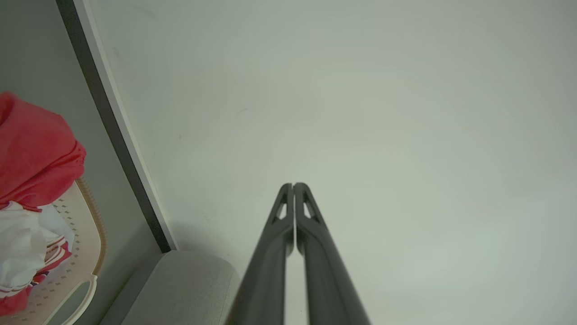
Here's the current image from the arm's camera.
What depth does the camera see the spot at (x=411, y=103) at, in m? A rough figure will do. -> Looks like 0.52 m.
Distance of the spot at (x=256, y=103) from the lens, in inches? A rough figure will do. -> Somewhere near 21 in.
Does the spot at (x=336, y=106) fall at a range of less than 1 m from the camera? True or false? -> True.
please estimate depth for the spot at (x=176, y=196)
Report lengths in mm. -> 704 mm from the camera.
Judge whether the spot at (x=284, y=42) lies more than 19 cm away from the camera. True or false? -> True.
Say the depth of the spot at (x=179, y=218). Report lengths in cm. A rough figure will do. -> Maybe 76 cm.
